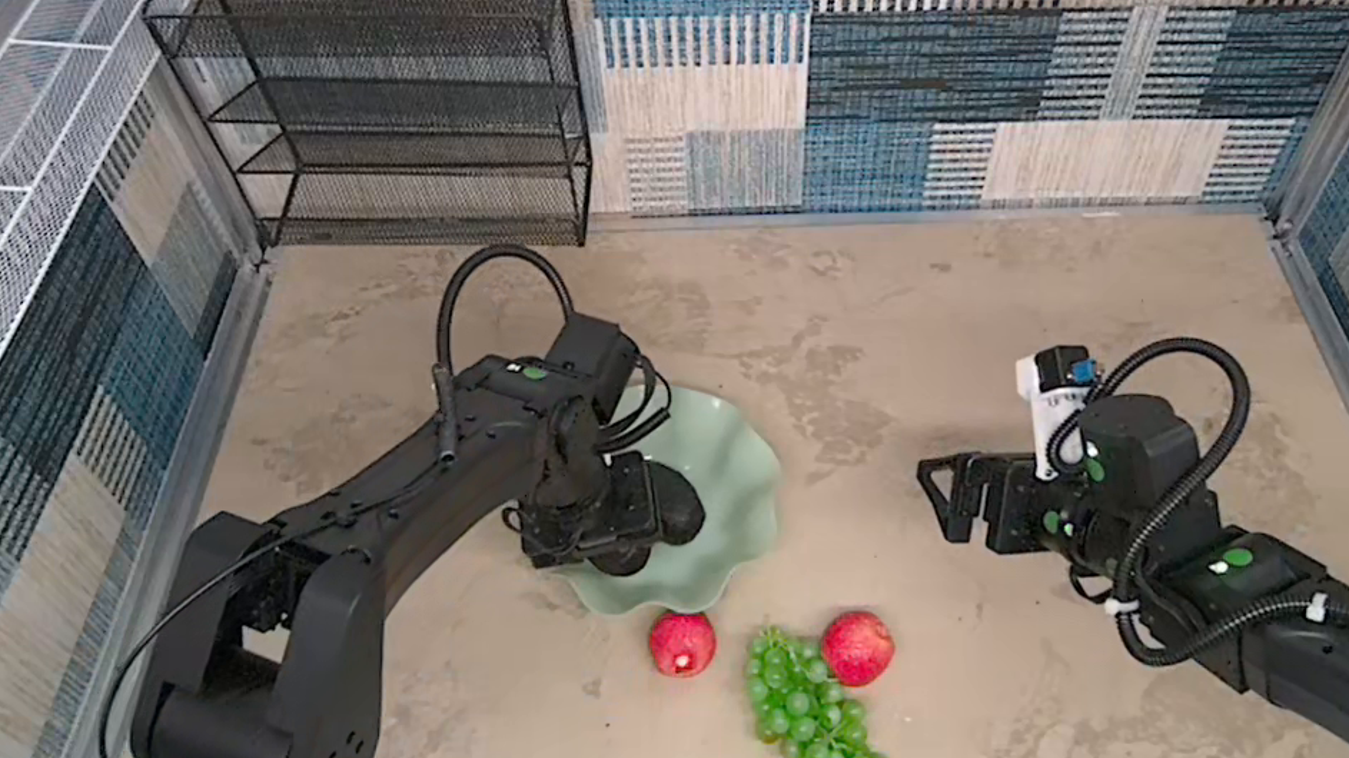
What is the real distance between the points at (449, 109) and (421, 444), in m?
0.649
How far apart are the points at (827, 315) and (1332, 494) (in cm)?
50.4
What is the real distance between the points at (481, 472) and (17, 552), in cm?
51.3
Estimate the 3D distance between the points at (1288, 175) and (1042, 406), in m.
0.660
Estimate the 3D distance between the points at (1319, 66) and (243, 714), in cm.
114.5
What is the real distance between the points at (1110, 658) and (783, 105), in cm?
63.0
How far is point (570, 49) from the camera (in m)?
1.042
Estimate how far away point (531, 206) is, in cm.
124.9
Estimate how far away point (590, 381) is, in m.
0.749
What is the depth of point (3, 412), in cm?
85.2
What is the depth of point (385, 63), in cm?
111.7
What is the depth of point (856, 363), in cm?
110.6
